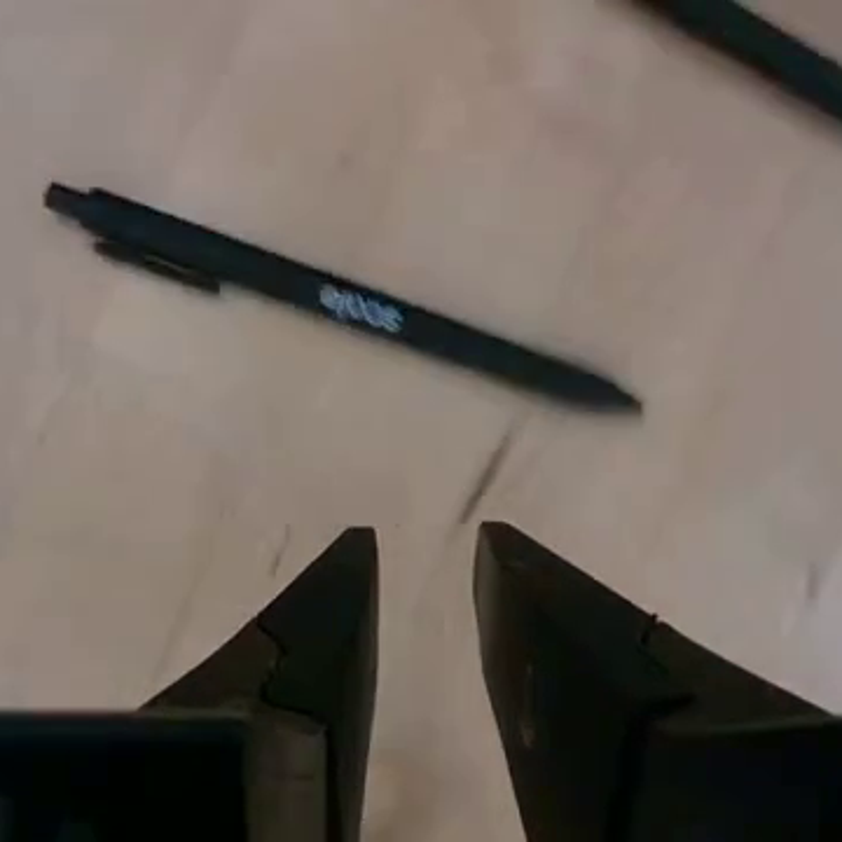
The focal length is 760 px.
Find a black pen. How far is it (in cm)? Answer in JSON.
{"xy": [148, 237], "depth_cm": 17.1}
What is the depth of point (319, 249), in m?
0.182
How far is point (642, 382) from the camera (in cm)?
18.9
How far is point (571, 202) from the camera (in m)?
0.188
